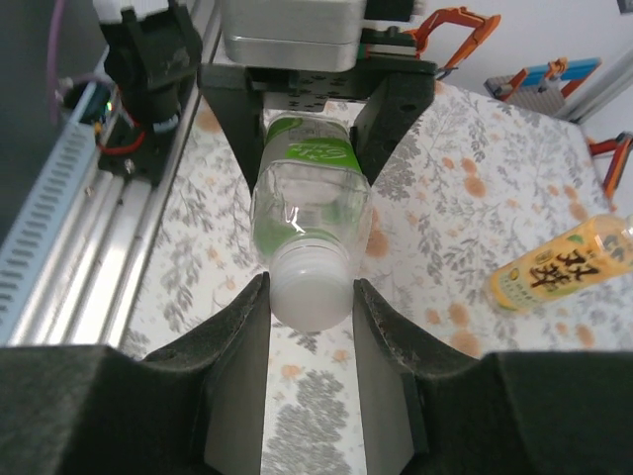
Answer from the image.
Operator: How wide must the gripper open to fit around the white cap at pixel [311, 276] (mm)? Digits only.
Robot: 30
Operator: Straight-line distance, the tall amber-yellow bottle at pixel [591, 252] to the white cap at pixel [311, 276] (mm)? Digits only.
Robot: 358
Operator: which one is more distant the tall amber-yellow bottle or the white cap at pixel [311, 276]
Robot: tall amber-yellow bottle
